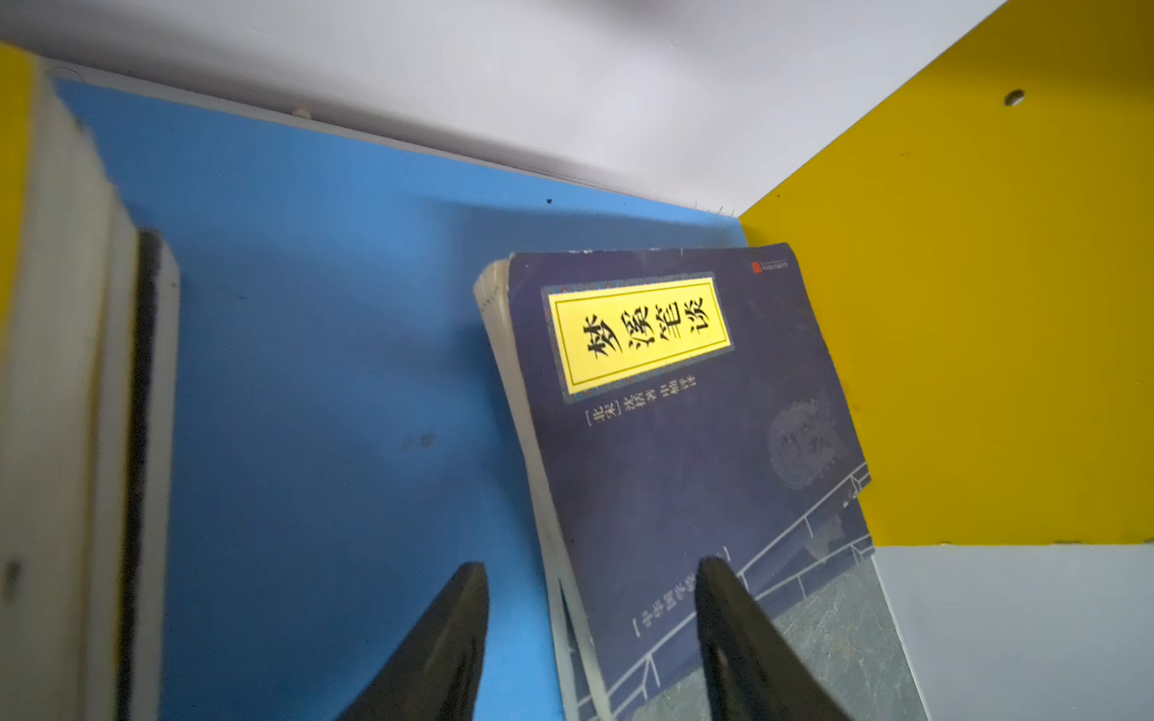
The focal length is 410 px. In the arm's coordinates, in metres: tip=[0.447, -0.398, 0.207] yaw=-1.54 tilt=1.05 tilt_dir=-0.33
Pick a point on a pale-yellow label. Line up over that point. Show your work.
Pale-yellow label: at (627, 331)
Spot straight below the gripper: (511, 583)
Gap right in the image ≈ 0.022 m
Gap up in the image ≈ 0.073 m
Image right, in the arm's axes = (cos(yaw), sin(yaw)) = (cos(-1.54), sin(-1.54)) = (0.031, -1.000)
Image up, in the arm's axes = (-sin(yaw), cos(yaw)) = (1.000, 0.031)
Move = gap right × image right + gap up × image up = 0.022 × (0.031, -1.000) + 0.073 × (1.000, 0.031) = (0.074, -0.020) m
Target = tip + move = (0.447, -0.398) + (0.074, -0.020) = (0.521, -0.418) m
Distance to move = √(0.074² + (-0.020)²) = 0.077 m
Lined up before the move (within 0.02 m)? 0.077 ≥ 0.02, so no
